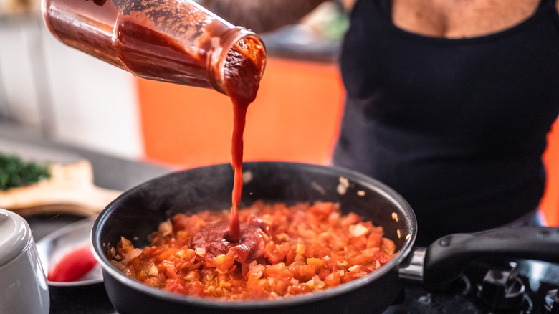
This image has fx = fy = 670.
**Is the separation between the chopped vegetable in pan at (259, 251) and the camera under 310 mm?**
no

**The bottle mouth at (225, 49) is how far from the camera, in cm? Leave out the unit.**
45.7

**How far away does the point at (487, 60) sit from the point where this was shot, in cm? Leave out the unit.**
63.6

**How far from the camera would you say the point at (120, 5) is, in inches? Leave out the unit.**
19.4

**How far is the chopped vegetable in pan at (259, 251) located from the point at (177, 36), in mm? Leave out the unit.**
178

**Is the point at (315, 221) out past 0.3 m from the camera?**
yes

